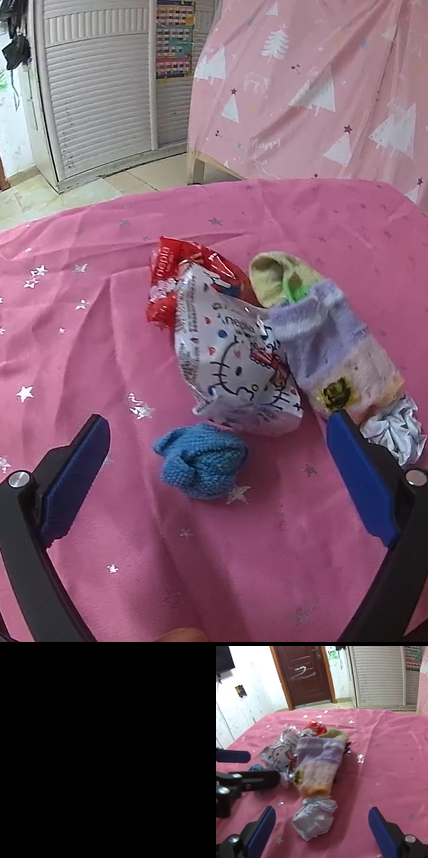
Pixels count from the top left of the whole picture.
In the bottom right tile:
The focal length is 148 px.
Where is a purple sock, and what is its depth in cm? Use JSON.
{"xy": [318, 767], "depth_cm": 14.5}
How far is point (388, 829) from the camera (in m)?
0.082
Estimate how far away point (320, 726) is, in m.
0.241
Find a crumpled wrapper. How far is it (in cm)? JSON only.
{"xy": [315, 819], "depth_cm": 12.1}
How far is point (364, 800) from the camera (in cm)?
14.9
